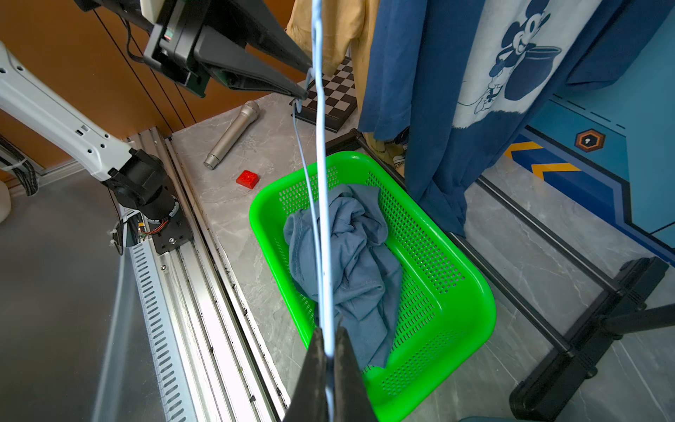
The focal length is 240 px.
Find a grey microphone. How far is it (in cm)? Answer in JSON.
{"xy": [249, 112], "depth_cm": 66.9}
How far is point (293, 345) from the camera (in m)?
0.392
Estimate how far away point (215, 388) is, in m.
0.366
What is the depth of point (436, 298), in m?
0.420
